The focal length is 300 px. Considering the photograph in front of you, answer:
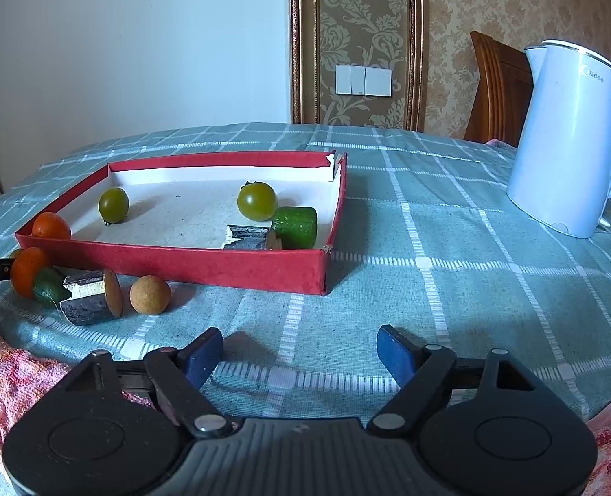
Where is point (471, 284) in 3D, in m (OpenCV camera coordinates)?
(0.122, 0.026, 0.199)

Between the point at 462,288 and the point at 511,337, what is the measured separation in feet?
0.172

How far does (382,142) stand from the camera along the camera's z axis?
0.508 metres

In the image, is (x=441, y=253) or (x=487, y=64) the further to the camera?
(x=487, y=64)

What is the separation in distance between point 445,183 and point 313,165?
6.88 inches

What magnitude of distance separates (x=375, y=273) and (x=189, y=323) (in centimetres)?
12.9

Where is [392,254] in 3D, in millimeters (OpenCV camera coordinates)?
(68, 5, 231)

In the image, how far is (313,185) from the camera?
329 millimetres

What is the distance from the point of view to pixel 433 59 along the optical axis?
82.0 centimetres

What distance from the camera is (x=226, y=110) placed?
86.4cm

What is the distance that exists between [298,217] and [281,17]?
2.796 feet

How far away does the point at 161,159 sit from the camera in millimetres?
348

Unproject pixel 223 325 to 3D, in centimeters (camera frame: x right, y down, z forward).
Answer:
(-4.9, 4.6, 17.2)

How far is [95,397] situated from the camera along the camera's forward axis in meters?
0.053

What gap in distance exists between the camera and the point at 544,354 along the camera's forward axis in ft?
0.464

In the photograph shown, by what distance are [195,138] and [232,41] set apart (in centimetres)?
43.6

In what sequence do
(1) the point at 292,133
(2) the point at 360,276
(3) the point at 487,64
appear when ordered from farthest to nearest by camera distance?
(3) the point at 487,64
(1) the point at 292,133
(2) the point at 360,276

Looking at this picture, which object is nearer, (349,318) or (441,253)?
(349,318)

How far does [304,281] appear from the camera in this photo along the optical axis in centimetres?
18.5

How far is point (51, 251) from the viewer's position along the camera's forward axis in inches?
7.91

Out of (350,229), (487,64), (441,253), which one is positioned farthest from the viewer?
(487,64)

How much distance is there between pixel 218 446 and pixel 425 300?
170 mm

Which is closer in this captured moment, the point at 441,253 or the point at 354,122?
the point at 441,253
